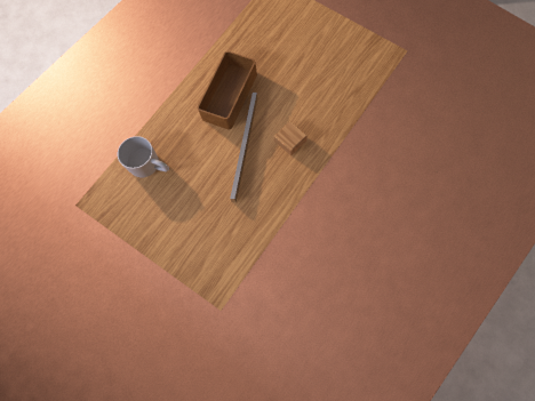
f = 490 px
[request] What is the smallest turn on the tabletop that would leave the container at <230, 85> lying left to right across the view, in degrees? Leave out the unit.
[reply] 68
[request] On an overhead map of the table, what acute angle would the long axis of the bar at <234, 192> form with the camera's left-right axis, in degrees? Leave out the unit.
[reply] 80
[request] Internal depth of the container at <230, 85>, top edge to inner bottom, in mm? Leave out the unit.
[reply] 45
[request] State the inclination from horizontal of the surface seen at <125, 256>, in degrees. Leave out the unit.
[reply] 0
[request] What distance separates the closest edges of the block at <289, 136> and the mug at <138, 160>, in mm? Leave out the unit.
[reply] 224
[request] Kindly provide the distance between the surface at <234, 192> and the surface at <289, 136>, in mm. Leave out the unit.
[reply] 164
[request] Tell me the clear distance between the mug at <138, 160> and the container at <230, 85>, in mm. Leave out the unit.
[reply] 121
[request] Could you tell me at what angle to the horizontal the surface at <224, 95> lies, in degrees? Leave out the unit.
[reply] 0
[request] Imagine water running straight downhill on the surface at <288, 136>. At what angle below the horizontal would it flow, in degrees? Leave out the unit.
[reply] 0
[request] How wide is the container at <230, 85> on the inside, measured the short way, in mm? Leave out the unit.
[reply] 67
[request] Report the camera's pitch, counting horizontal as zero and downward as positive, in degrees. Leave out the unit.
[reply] 71
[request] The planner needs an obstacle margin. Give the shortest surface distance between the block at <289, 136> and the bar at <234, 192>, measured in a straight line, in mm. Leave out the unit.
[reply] 55
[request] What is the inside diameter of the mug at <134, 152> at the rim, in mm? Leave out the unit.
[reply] 67
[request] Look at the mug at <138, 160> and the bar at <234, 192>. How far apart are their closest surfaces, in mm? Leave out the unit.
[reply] 134
